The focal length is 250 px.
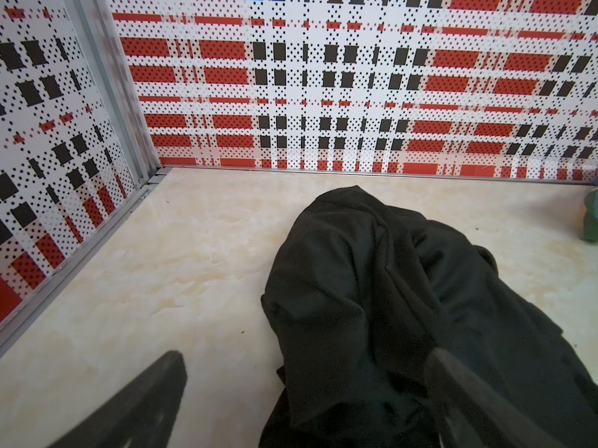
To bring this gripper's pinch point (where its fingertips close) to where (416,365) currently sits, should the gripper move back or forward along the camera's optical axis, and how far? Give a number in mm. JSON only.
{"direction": "forward", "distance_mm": 34}

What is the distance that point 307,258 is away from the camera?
0.615 feet

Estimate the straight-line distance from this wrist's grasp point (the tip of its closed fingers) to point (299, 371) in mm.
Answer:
66

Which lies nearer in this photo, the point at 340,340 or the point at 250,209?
the point at 340,340

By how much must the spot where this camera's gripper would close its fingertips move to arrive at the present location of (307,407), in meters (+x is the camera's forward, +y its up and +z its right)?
(0.044, -0.044, 0.004)

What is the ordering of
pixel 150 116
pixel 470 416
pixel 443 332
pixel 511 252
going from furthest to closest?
1. pixel 150 116
2. pixel 511 252
3. pixel 443 332
4. pixel 470 416

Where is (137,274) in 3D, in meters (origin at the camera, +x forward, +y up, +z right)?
(0.269, -0.049, -0.170)

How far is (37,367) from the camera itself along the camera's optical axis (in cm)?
20.0

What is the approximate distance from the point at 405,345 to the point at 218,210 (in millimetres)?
290

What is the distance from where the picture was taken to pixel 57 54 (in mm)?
321

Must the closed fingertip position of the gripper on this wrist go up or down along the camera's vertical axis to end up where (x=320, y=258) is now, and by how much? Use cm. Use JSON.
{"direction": "up", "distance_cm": 2.6}

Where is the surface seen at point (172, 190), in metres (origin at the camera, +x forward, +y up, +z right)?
(0.395, 0.049, -0.195)

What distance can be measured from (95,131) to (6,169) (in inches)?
5.29

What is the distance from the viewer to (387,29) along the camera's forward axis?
0.367 metres

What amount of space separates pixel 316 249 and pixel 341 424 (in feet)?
0.327

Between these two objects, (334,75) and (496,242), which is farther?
(334,75)

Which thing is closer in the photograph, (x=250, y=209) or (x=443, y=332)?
(x=443, y=332)

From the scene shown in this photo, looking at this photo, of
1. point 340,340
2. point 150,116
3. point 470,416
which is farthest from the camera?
point 150,116

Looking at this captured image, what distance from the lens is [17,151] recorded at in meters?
0.284

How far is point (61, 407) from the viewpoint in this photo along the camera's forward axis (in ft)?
0.592

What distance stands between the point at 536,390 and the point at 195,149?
20.57 inches

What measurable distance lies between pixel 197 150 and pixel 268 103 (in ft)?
0.528

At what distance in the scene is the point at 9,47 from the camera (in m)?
0.271

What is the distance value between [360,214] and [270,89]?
0.313m

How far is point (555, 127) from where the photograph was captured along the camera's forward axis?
17.55 inches

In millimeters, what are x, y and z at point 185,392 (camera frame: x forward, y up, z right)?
(188, -116, -83)

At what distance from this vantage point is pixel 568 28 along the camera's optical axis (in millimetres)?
358
